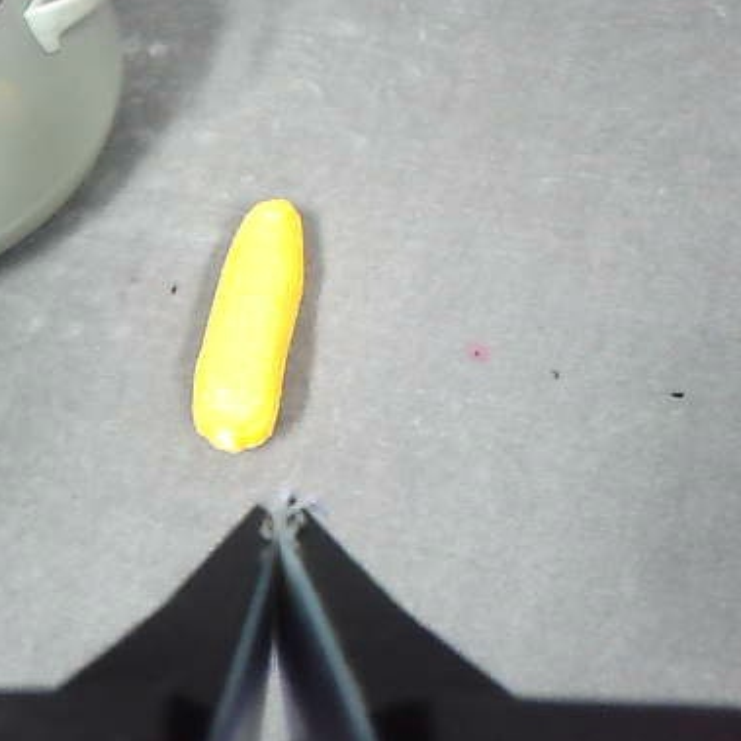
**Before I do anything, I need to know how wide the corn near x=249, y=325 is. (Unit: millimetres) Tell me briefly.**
The corn near x=249, y=325 is approximately 43 millimetres in width.

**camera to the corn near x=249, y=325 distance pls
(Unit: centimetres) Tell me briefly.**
In this image, the depth of the corn near x=249, y=325 is roughly 40.6 centimetres.

